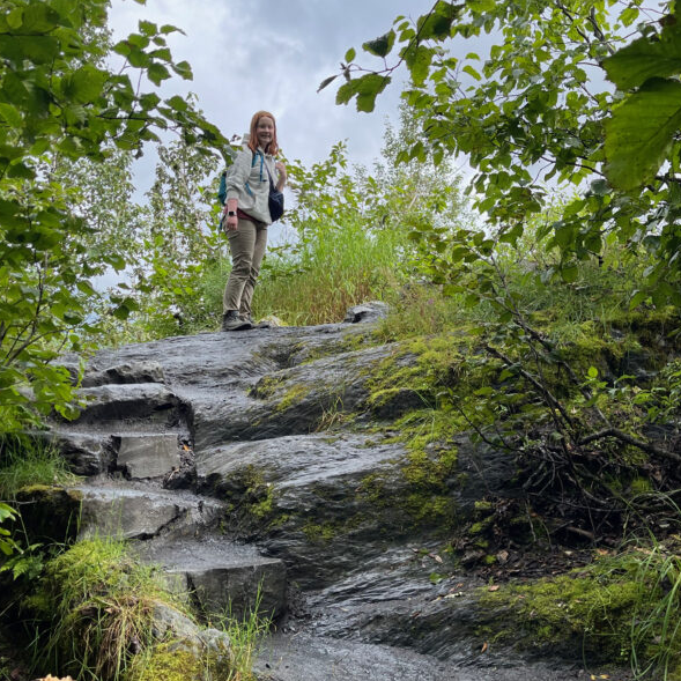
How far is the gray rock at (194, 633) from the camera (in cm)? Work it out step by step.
Edges: (151, 611), (229, 650)
True size ≈ 41.6 cm
Size in pixels = √((229 - 151)² + (650 - 611)²) = 87 px
Focal length ≈ 680 px
Depth = focal length · true size / size in pixels = 680 · 41.6 / 87 = 325.1 cm
